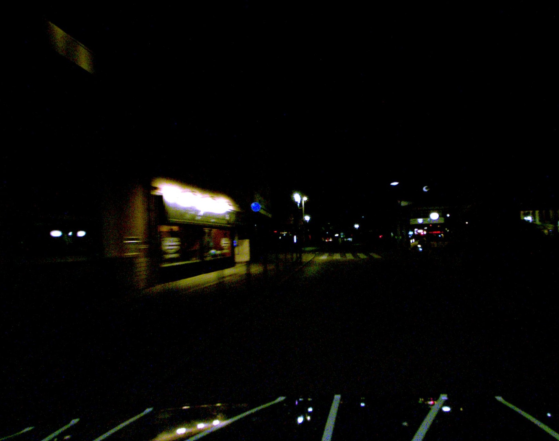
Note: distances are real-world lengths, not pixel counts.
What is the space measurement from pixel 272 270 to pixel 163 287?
5339 millimetres

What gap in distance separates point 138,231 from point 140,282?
1.55 meters

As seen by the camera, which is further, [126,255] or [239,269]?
[239,269]

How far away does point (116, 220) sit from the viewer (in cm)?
973

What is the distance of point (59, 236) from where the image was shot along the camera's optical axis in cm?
868

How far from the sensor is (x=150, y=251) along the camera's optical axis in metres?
10.9

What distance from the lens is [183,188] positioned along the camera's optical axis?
13.1 meters

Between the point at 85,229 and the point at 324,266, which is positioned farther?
the point at 324,266

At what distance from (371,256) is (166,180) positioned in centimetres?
1708

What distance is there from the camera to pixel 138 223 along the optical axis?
10599 mm

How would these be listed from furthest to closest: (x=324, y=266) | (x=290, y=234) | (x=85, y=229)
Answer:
1. (x=290, y=234)
2. (x=324, y=266)
3. (x=85, y=229)

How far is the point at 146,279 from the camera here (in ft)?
35.1

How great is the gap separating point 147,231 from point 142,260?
3.14ft

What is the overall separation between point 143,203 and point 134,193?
465 millimetres

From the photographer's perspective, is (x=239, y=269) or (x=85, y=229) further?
(x=239, y=269)

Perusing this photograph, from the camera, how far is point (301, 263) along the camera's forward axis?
19022 millimetres

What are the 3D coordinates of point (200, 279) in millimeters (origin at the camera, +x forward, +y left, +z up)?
(13437, 3068, -2400)

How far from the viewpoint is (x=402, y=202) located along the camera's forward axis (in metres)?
21.8

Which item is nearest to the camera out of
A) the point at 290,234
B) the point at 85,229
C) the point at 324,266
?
the point at 85,229

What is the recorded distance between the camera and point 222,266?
16.1 m

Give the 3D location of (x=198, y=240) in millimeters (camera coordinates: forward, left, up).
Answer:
(14100, 3258, -867)

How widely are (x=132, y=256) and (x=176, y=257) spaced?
167 inches

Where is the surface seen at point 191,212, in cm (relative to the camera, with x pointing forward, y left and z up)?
(1311, 326, 30)
